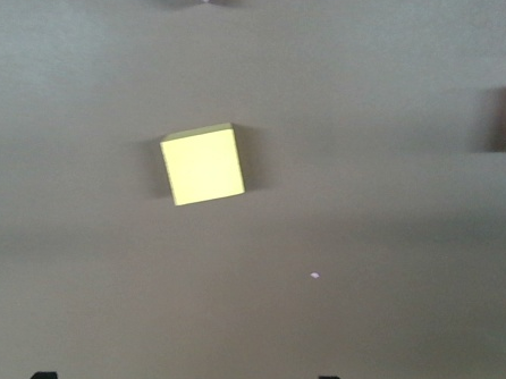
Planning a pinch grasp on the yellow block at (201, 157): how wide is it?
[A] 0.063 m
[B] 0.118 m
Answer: [A]
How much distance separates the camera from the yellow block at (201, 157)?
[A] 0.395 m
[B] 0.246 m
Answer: [A]
